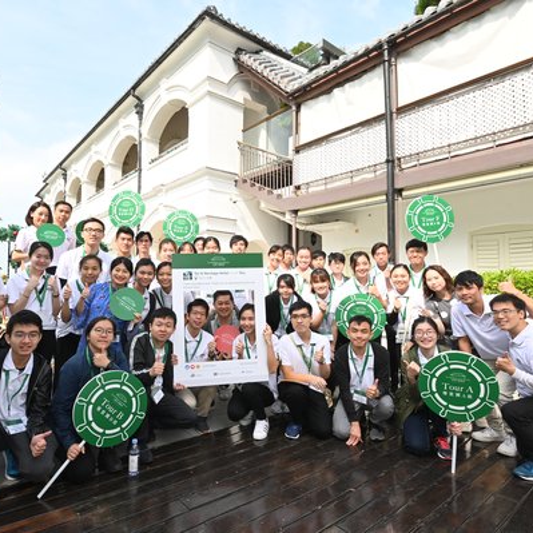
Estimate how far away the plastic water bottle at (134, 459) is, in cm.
304.1
